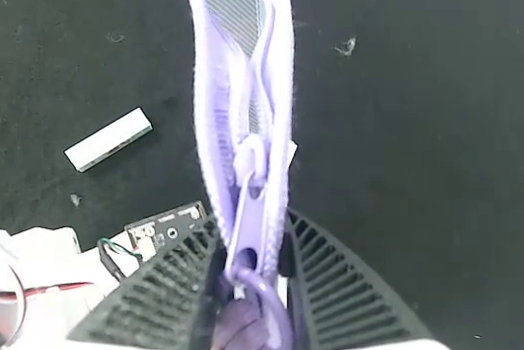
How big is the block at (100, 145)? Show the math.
Real size: about 6.0 cm
Endpoints: (71, 163), (147, 117)
Apparent size = sqrt((147 - 71)^2 + (163 - 117)^2) = 89 px
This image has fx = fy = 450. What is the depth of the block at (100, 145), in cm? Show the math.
Depth = focal length * real size / apparent size = 450 * 6.0 / 89 = 30.3 cm
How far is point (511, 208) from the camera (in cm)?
36.6
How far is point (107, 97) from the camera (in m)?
0.34
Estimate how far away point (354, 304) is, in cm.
9.2
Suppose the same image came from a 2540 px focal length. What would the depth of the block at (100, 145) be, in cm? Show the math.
Depth = focal length * real size / apparent size = 2540 * 6.0 / 89 = 171.2 cm
